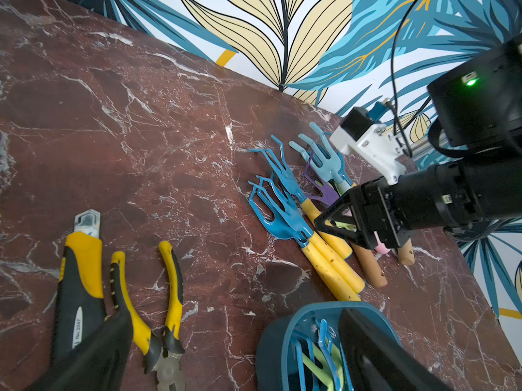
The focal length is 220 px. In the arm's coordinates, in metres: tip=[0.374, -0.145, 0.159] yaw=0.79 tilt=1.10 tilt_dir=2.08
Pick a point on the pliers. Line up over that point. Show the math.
Pliers: at (162, 351)
Where the gripper would land: (164, 330)
Error right in the picture ≈ 0.001 m
Error up in the picture ≈ -0.015 m
Picture right, in the arm's axes = (cos(yaw), sin(yaw)) = (cos(0.79), sin(0.79)) = (0.704, 0.710)
Picture up, in the arm's axes = (-sin(yaw), cos(yaw)) = (-0.710, 0.704)
Move = error right * picture right + error up * picture up = 0.001 * (0.704, 0.710) + (-0.015) * (-0.710, 0.704) = (0.011, -0.010) m
Target = tip + move = (0.374, -0.145) + (0.011, -0.010) = (0.385, -0.155) m
Length of the move = sqrt(0.011^2 + (-0.010)^2) = 0.015 m
Lined up before moving (within 0.02 m)? 0.015 < 0.02, so yes
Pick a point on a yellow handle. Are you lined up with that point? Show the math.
Yellow handle: at (334, 281)
Where the gripper would land: (164, 330)
Error right in the picture ≈ 0.216 m
Error up in the picture ≈ 0.056 m
Picture right, in the arm's axes = (cos(yaw), sin(yaw)) = (cos(0.79), sin(0.79)) = (0.704, 0.710)
Picture up, in the arm's axes = (-sin(yaw), cos(yaw)) = (-0.710, 0.704)
Move = error right * picture right + error up * picture up = 0.216 * (0.704, 0.710) + 0.056 * (-0.710, 0.704) = (0.112, 0.193) m
Target = tip + move = (0.374, -0.145) + (0.112, 0.193) = (0.486, 0.048) m
Length of the move = sqrt(0.112^2 + 0.193^2) = 0.223 m
Lined up (within 0.02 m)? 0.223 >= 0.02, so no
